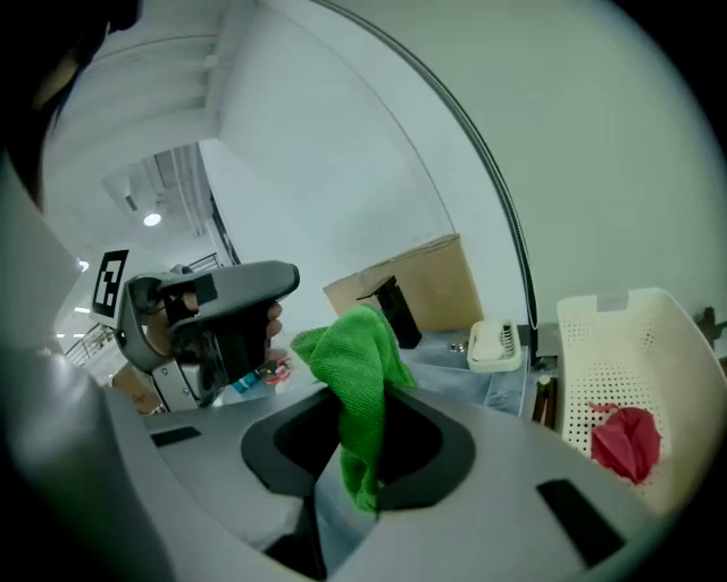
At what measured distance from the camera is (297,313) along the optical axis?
50.46 inches

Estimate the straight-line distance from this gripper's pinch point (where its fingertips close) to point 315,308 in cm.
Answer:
92.6

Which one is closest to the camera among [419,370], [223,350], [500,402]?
[223,350]

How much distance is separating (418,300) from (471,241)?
0.20 m

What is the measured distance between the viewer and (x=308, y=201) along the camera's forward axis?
0.60m

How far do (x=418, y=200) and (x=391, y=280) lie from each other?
0.635 ft

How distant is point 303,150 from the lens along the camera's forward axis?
19.14 inches

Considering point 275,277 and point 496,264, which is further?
point 496,264

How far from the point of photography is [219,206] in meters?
1.84

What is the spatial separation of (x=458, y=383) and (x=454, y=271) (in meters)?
0.23

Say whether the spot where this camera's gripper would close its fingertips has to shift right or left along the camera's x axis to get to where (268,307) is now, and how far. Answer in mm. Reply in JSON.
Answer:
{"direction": "left", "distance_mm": 80}

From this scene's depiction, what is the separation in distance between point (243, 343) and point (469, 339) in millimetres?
367

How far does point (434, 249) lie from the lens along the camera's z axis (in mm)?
347

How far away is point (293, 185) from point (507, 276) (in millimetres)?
783

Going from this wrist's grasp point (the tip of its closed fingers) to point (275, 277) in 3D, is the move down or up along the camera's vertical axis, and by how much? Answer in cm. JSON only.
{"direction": "up", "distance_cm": 6.6}

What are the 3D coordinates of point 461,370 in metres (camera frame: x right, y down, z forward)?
(0.170, 0.133, 0.260)

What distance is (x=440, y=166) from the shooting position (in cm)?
26.5

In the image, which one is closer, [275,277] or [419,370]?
[275,277]

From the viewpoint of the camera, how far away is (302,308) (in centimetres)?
114.5

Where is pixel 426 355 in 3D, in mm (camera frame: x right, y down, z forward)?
(134, 132, 345)

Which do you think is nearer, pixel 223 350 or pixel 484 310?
pixel 223 350

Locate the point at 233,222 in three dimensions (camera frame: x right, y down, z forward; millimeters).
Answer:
(-1463, -803, 1559)

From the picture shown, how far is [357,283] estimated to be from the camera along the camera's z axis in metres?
0.59

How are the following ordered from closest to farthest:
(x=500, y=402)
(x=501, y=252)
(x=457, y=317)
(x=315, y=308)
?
(x=500, y=402) → (x=501, y=252) → (x=457, y=317) → (x=315, y=308)

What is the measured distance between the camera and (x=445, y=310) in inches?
15.46

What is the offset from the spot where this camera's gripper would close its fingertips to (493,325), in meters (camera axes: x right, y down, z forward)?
(0.253, 0.007, 0.171)

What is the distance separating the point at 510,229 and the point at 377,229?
32.2cm
